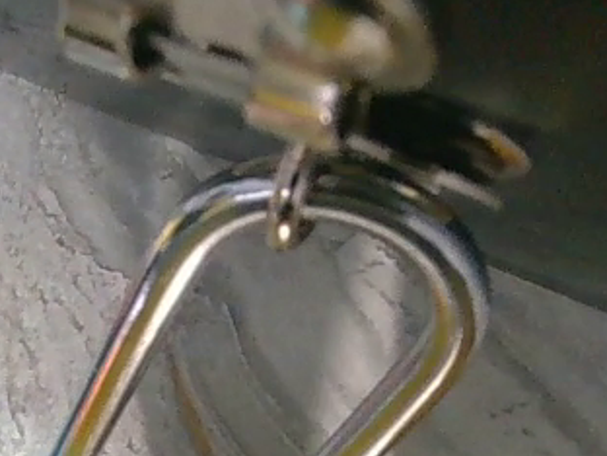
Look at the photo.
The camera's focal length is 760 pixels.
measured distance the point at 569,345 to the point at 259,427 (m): 0.04
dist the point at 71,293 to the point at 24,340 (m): 0.01
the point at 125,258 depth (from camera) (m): 0.12
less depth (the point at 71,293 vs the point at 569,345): point at 569,345
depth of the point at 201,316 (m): 0.11
